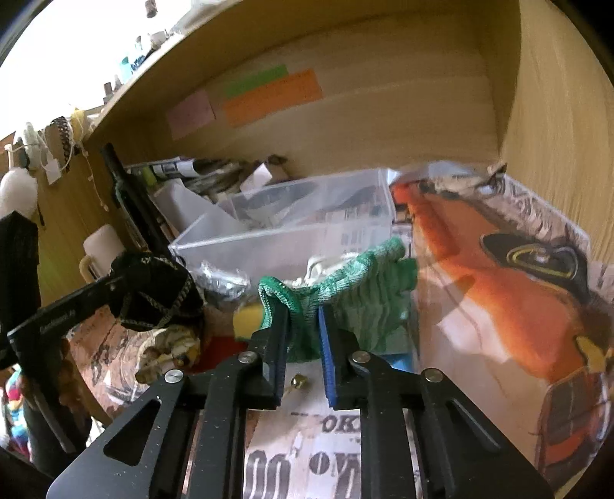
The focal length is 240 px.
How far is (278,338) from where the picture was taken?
0.293 ft

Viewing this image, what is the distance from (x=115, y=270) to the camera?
0.151 metres

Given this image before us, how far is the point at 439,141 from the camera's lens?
33.3 cm

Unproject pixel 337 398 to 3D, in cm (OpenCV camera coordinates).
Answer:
(1.1, 4.4, 6.3)

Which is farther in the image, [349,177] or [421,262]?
[349,177]

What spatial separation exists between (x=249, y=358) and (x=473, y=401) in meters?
0.131

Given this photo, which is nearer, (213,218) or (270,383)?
(270,383)

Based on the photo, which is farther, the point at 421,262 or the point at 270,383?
the point at 421,262

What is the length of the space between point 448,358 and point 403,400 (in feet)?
0.309

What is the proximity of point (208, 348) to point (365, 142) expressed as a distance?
1.319 feet

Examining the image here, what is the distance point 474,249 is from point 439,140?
23.4 centimetres

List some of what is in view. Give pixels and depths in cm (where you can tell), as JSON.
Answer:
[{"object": "wooden side wall", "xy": [557, 115]}, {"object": "green knit glove", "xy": [357, 292], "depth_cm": 13.4}, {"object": "orange printed sheet", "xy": [499, 280], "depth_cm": 16.4}]

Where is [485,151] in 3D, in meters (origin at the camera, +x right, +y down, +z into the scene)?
(0.336, -0.187, 0.304)

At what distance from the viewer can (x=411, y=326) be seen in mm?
165

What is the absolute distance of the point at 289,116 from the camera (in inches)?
15.57

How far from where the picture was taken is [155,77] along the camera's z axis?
0.762 ft

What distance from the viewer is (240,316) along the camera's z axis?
0.598 feet

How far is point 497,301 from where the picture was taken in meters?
0.145
